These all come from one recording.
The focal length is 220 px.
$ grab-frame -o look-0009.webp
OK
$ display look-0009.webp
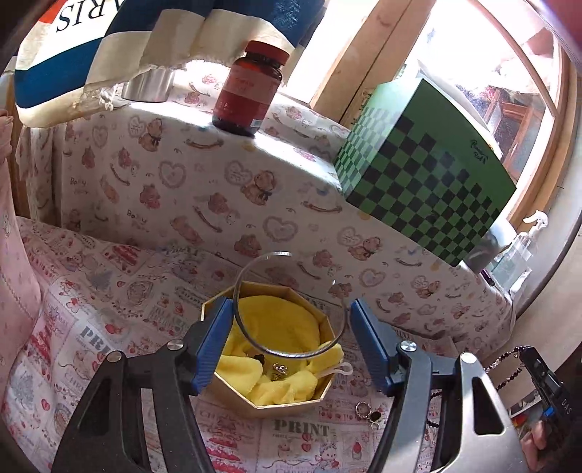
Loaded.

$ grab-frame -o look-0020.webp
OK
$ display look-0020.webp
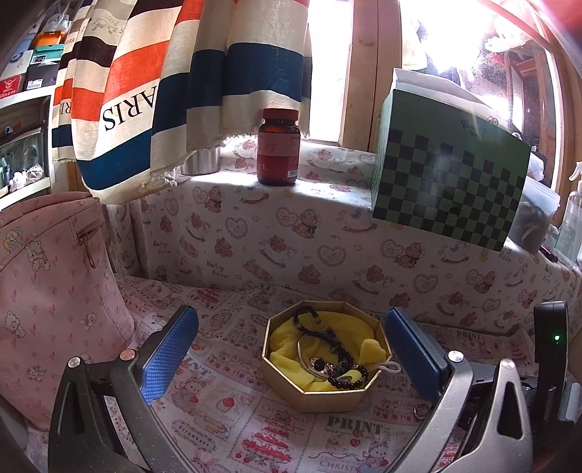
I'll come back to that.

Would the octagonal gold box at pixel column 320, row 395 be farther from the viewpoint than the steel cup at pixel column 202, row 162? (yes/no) No.
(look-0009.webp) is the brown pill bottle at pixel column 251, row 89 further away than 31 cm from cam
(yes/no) No.
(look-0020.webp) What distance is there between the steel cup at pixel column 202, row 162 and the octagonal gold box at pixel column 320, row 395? 35.0 cm.
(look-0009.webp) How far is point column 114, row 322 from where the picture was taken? 14.5 cm.
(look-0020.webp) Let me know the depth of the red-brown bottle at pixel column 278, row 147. 25.9 cm.
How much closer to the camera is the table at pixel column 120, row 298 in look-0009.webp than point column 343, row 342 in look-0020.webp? 5.5 cm.
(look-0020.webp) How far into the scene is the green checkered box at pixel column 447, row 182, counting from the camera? 17.2 cm.
